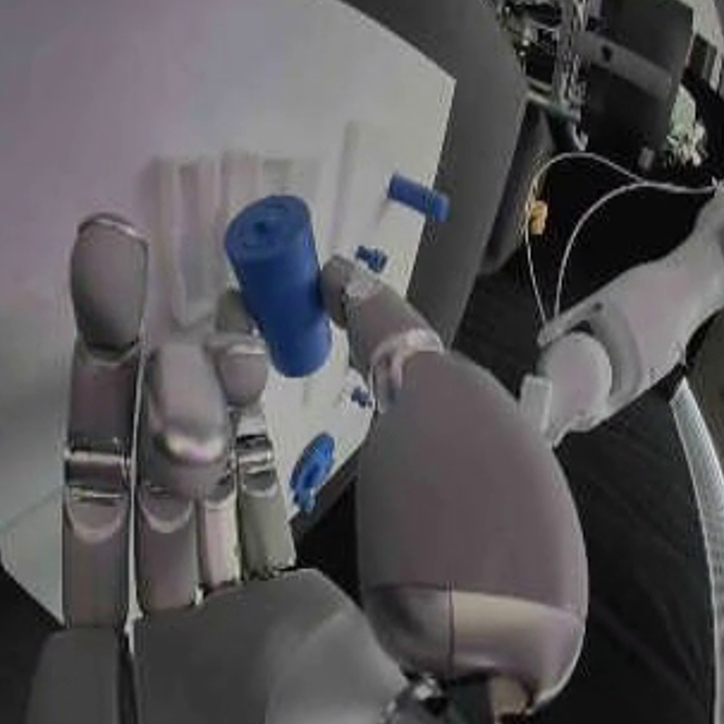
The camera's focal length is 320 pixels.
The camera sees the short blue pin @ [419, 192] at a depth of 21.1 centimeters.
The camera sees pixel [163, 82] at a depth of 8.2 centimeters.
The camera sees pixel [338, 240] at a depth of 20.2 centimeters.
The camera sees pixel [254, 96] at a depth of 11.4 centimeters.
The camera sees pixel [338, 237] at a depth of 20.1 centimeters.
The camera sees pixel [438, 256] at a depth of 41.7 centimeters.
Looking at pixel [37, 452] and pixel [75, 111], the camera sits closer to pixel [75, 111].
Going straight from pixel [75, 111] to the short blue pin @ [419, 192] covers 19.7 centimeters.
